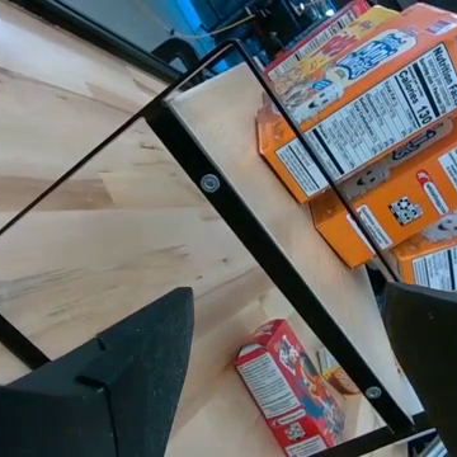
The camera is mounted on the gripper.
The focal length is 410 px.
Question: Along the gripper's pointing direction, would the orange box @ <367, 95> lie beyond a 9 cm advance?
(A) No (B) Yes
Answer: B

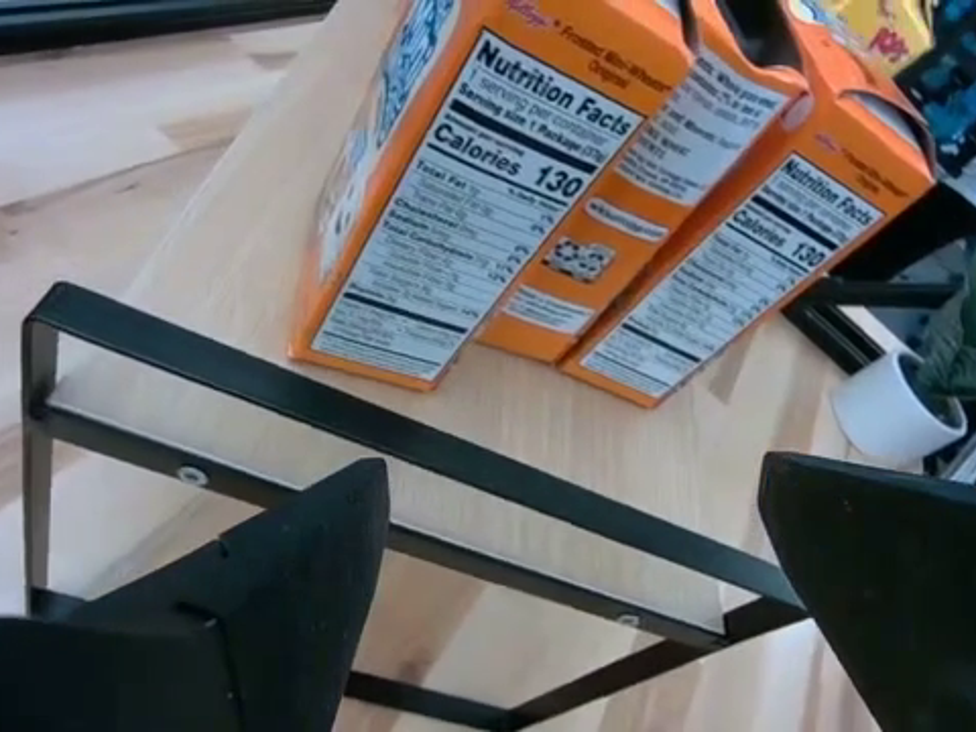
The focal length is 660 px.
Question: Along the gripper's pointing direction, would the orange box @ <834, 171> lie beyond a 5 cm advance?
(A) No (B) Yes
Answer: B

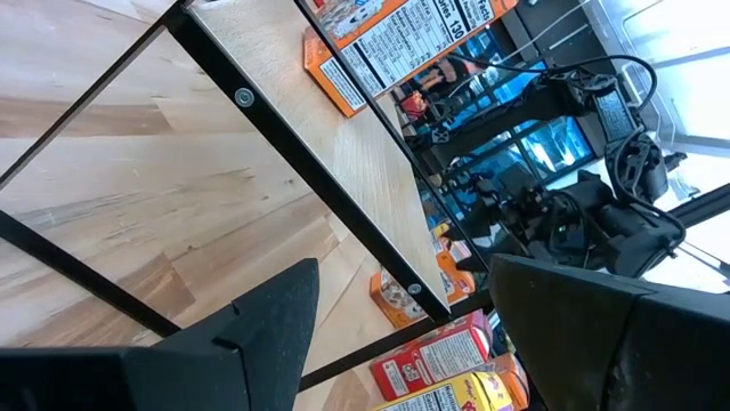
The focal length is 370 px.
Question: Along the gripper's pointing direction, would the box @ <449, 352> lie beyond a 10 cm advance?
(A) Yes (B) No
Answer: A

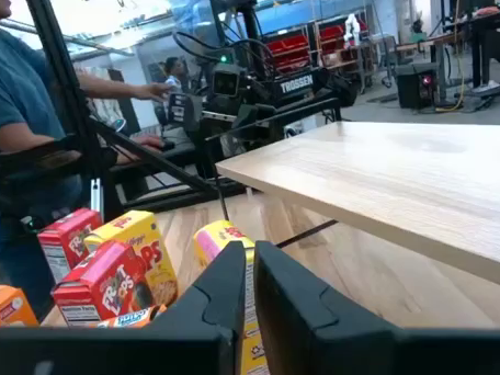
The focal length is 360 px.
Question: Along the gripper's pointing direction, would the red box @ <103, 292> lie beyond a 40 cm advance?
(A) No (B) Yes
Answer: A

